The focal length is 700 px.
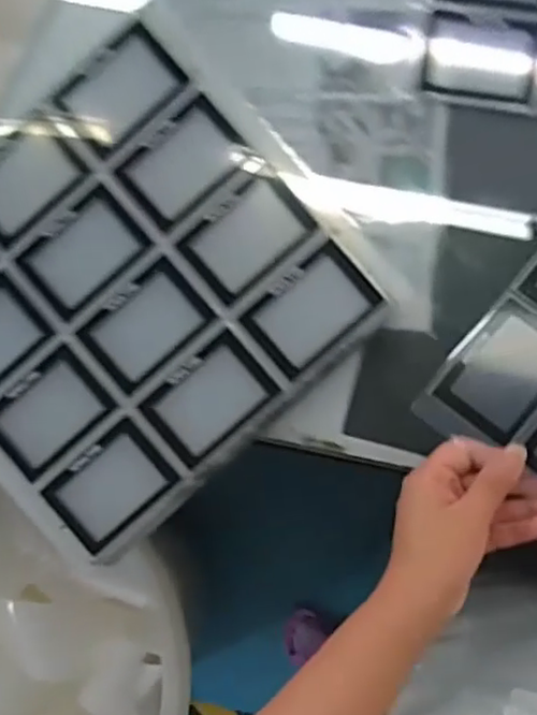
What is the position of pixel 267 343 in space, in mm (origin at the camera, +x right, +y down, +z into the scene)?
(0, -7, 492)

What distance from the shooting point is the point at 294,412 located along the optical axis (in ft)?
1.748

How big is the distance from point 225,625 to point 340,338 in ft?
2.991

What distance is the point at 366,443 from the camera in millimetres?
521

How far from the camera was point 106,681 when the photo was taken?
85.3 cm

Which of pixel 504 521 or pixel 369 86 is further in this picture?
pixel 369 86

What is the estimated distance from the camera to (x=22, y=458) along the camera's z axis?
1.632 feet

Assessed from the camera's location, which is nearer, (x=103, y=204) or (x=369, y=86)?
(x=103, y=204)

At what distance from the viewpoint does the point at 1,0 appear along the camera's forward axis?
585 mm

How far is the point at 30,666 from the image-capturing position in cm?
87.0

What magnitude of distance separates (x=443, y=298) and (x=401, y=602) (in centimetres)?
23.2

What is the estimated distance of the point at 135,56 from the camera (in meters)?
0.534

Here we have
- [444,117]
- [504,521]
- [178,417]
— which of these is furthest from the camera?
[444,117]

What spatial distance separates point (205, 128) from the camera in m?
0.522

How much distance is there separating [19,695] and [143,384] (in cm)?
61.9

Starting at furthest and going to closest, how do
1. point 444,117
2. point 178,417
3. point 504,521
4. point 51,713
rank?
point 51,713 > point 444,117 > point 178,417 > point 504,521

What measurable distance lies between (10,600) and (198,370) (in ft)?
1.769

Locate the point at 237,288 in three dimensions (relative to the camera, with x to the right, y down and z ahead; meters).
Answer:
(-0.021, -0.044, 0.500)

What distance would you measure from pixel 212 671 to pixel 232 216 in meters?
0.974

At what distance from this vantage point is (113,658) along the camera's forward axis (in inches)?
33.56

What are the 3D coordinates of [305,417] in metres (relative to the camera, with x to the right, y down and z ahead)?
(0.028, 0.048, 0.532)

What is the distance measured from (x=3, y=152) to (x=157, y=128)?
4.37 inches
